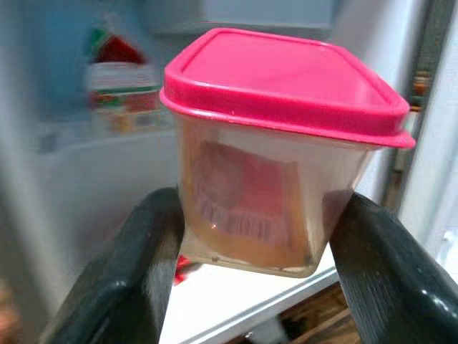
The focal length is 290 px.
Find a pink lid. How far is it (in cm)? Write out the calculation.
Position in the image: (247, 78)
Edges: (167, 66), (405, 101)
Apparent size = √((405 - 167)² + (101 - 66)²) = 241 px
Real size ≈ 5.8 cm
Depth = focal length · real size / apparent size = 290 · 5.8 / 241 = 7.0 cm
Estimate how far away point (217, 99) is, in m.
0.06
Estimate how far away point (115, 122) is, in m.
0.30
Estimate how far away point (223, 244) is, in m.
0.10
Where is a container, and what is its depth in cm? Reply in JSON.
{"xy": [283, 117], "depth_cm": 6.4}
